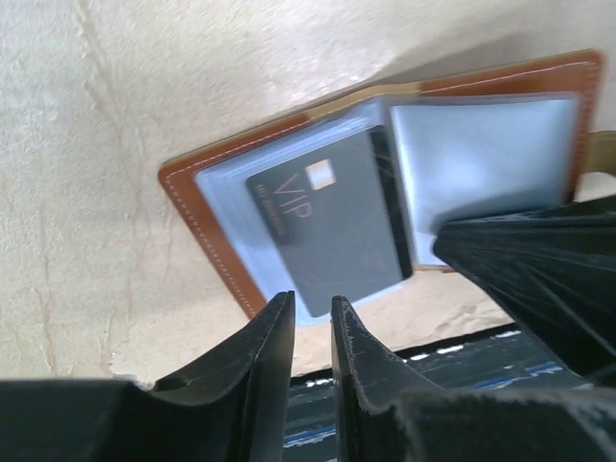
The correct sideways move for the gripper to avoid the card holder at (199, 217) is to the right.
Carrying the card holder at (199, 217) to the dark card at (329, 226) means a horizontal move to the right in the frame.
